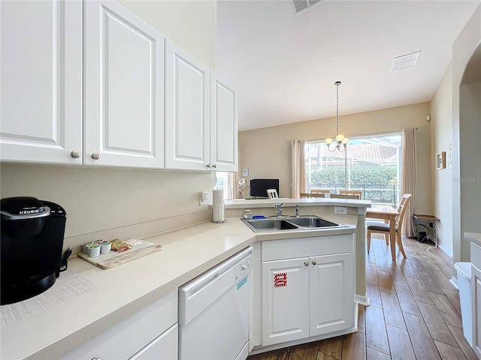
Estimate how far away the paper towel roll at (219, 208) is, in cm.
174.5
